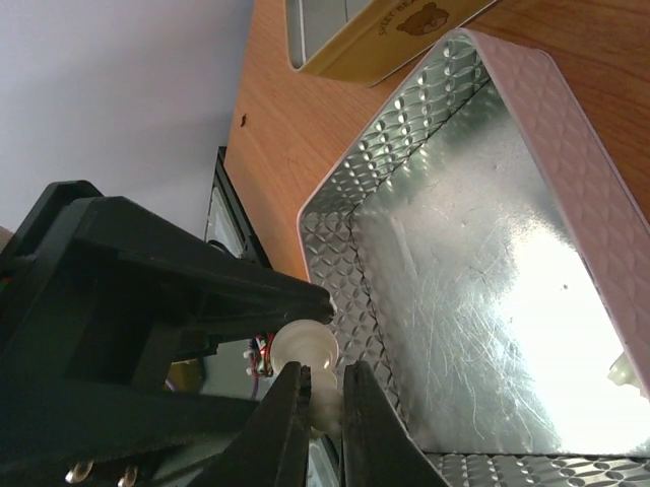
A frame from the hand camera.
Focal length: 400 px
1. From the camera, how far is the surface at (521,415) (meters)? Reply in plain English.
Around 0.187 m.
2. Compute the depth difference, the surface at (547,246) minus the surface at (294,319). [meters] Reply in plain English.
Roughly 0.043 m farther from the camera.
3. How far does the surface at (336,196) lie from the point of view of this shot (meters)? Reply in plain English.
Around 0.267 m.
4. What depth does the camera see the surface at (498,87) at (meters)? Reply in plain English.
It's roughly 0.138 m from the lens.
